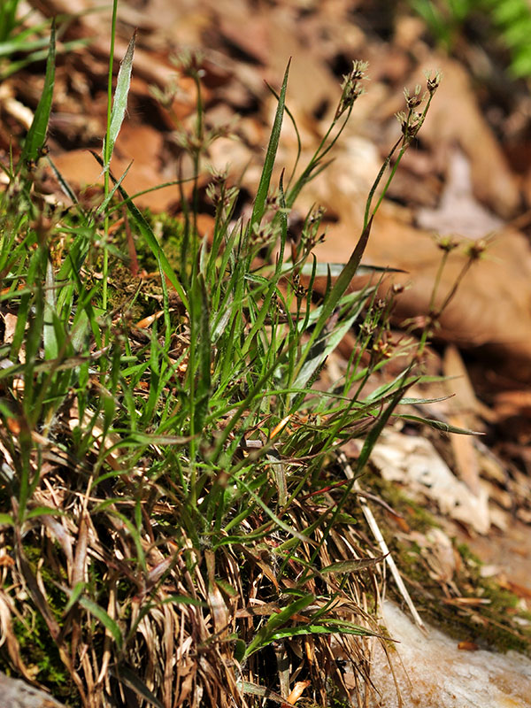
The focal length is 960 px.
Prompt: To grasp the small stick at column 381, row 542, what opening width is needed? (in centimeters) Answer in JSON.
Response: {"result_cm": 0.2}

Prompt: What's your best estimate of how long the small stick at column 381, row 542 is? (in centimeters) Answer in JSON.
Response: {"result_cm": 7.2}

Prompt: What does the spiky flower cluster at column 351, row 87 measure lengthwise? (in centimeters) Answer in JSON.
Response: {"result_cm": 1.8}

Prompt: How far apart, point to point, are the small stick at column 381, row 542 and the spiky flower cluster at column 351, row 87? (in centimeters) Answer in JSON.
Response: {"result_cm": 16.2}

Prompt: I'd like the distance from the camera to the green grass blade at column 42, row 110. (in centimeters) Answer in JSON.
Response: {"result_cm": 28.9}

